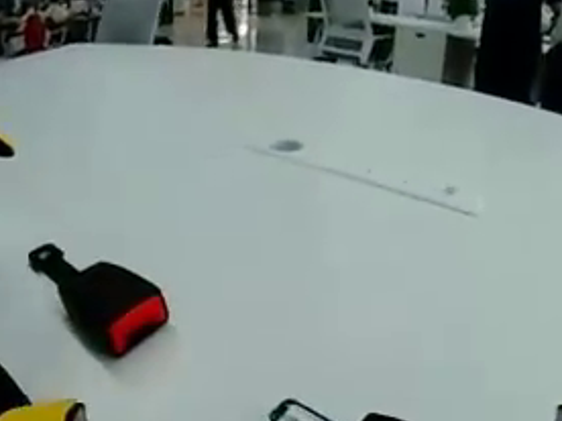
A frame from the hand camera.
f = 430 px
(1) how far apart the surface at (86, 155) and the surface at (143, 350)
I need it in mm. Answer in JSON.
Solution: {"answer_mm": 390}
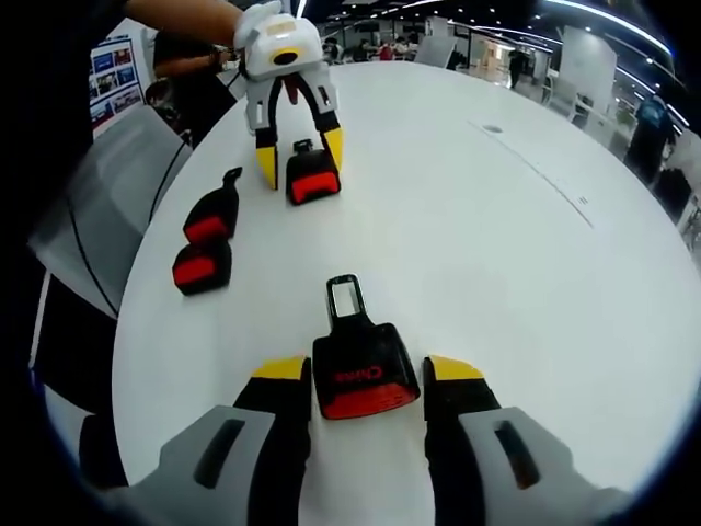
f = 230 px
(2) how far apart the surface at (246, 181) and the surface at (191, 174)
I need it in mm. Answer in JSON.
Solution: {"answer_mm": 184}
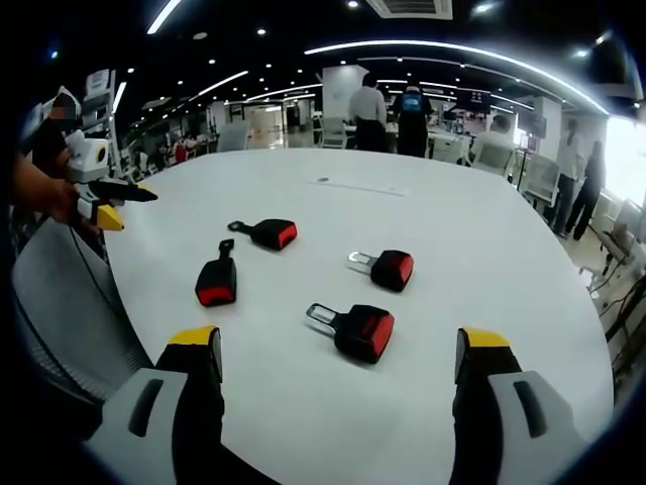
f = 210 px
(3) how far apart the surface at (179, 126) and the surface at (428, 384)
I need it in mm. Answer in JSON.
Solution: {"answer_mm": 7260}
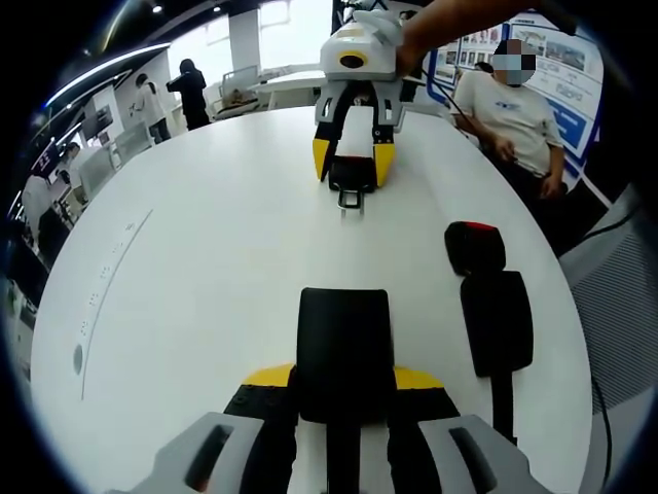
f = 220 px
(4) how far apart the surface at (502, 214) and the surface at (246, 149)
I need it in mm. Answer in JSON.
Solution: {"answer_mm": 405}
